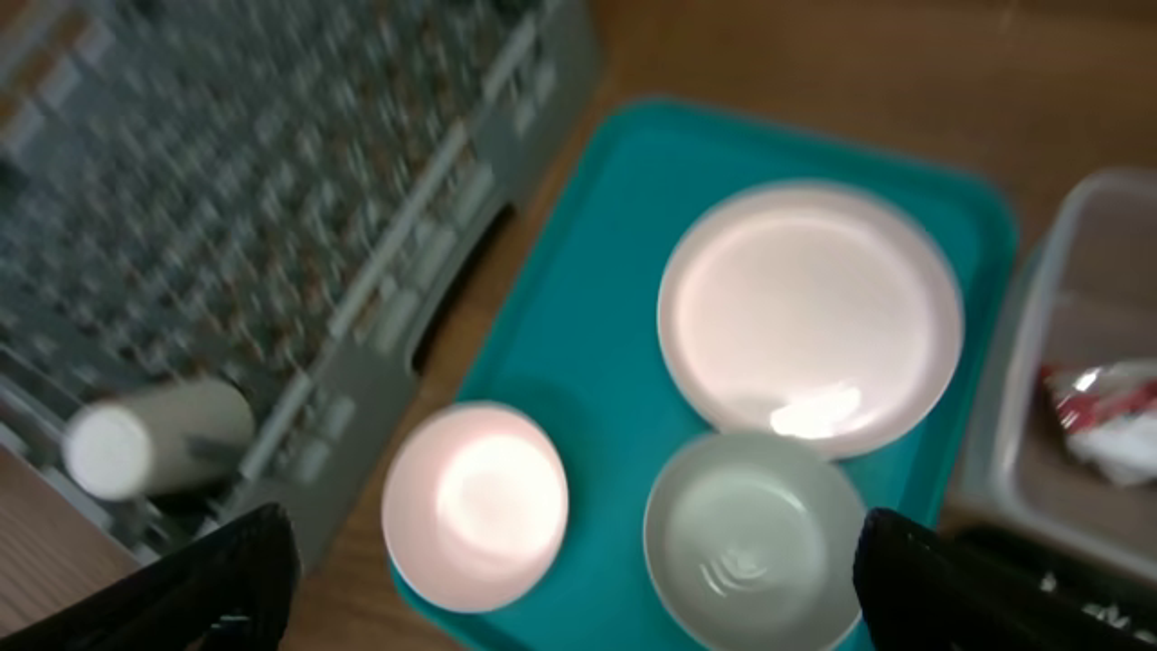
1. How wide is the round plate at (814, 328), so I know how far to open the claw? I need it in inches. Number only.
7.3
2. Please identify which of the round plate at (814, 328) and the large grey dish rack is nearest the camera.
round plate
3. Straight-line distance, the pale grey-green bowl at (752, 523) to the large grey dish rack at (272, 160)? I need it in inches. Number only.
20.1
